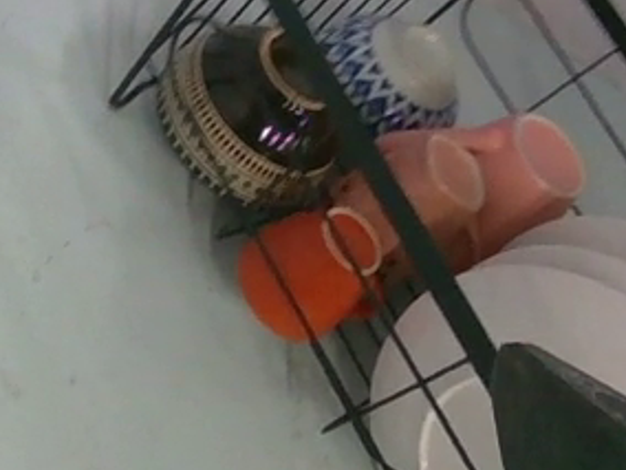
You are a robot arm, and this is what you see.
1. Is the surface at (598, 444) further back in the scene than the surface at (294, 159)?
no
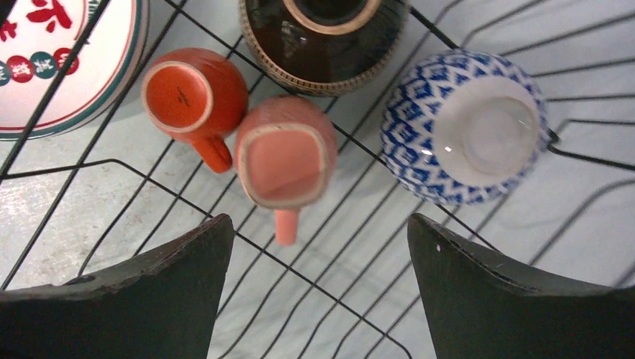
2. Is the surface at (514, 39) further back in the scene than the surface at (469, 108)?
yes
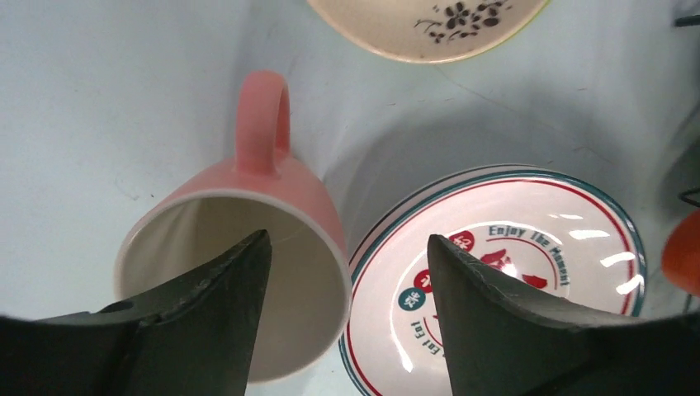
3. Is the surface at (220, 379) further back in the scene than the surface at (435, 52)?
no
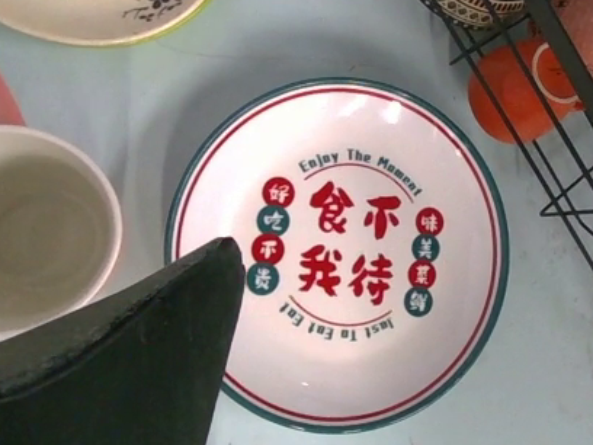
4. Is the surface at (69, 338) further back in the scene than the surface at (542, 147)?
no
